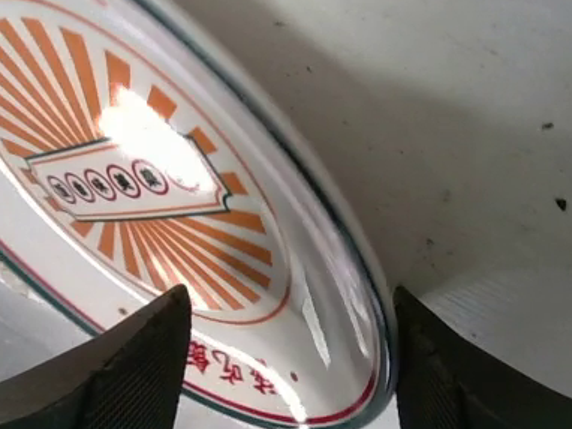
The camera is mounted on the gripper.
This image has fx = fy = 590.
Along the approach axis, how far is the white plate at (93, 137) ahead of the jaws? 31 mm
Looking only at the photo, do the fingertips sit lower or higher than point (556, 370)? Higher
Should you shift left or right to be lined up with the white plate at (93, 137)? Left
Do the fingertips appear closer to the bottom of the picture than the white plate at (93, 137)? Yes
